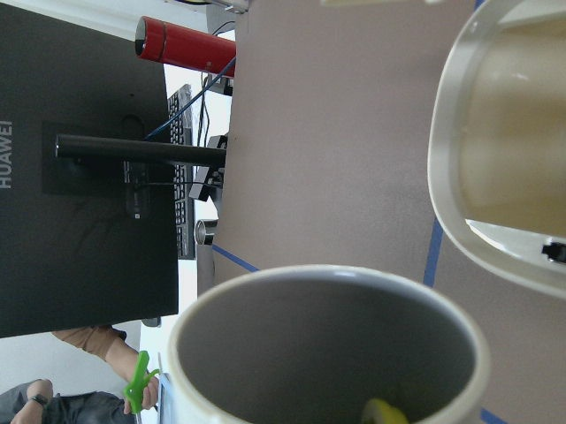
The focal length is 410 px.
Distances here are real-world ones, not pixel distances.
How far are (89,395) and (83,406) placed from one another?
8.8cm

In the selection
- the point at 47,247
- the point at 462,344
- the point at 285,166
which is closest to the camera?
the point at 462,344

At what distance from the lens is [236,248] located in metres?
0.630

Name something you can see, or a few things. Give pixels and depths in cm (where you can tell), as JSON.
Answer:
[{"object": "cream container", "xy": [504, 149], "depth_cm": 21.9}, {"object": "yellow-green lemon", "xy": [385, 412]}, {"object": "black monitor", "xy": [80, 176], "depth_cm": 67.2}]

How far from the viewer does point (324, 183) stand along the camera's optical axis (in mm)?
469

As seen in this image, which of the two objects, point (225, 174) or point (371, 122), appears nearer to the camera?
point (371, 122)

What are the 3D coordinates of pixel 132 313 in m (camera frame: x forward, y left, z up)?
(0.686, 0.255, -0.172)

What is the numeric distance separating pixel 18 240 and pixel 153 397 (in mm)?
741

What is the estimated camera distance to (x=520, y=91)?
21.3 centimetres

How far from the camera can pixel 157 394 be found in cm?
116.4

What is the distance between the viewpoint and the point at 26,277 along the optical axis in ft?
1.962

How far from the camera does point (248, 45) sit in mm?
603

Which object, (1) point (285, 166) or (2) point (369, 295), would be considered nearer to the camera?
(2) point (369, 295)

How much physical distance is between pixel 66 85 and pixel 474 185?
2.304 ft

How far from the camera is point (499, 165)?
0.708 feet

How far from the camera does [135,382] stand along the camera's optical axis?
115.6 centimetres

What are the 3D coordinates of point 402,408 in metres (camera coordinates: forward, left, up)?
(0.138, -0.040, -0.067)
